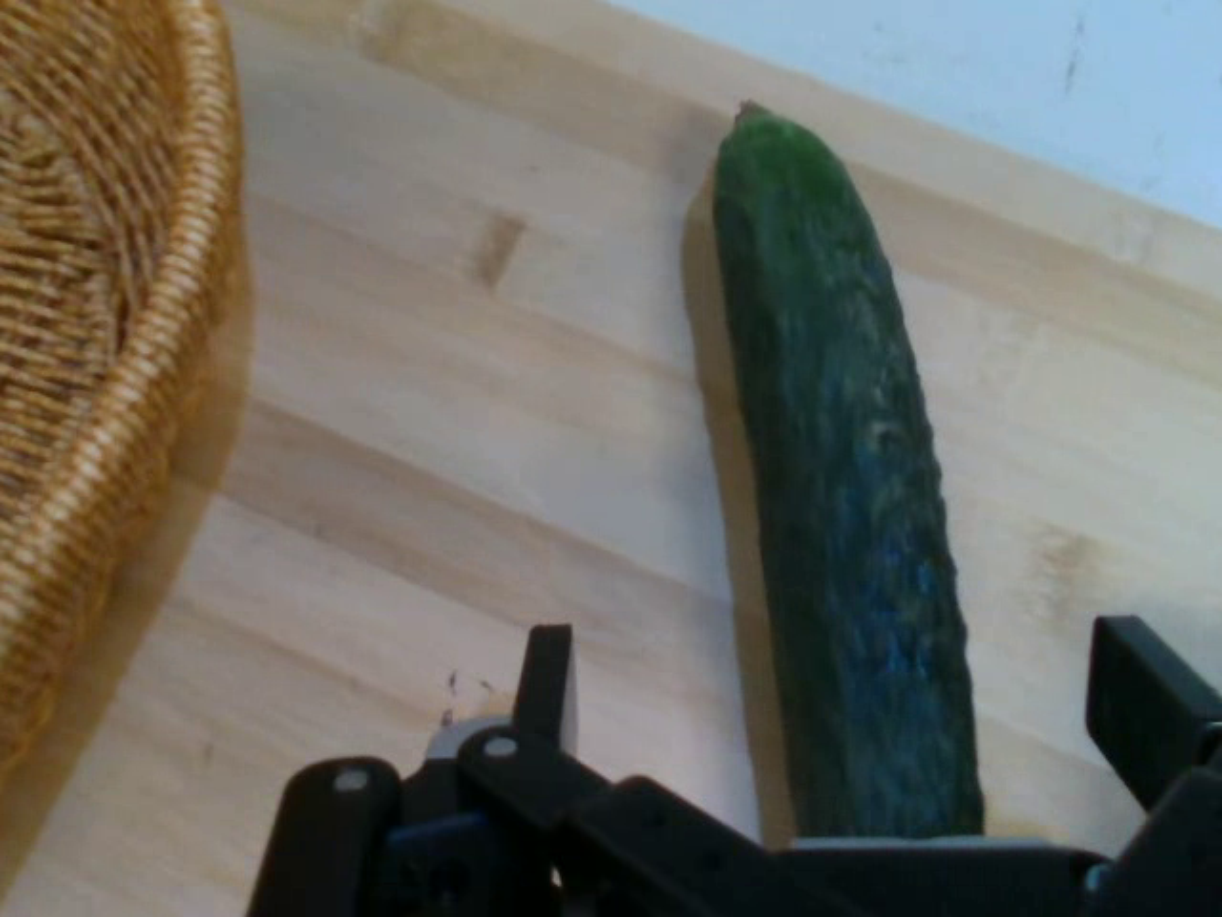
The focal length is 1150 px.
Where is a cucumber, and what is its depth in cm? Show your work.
Position in the image: (848, 514)
Opposite edges: (754, 484), (934, 459)
Apparent size = sqrt((934 - 754)^2 + (484 - 459)^2) = 182 px
Physical size: about 3.7 cm
Depth = focal length * physical size / apparent size = 1150 * 3.7 / 182 = 23.4 cm
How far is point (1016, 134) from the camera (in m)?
0.319
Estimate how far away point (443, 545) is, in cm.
25.9
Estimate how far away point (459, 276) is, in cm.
28.5
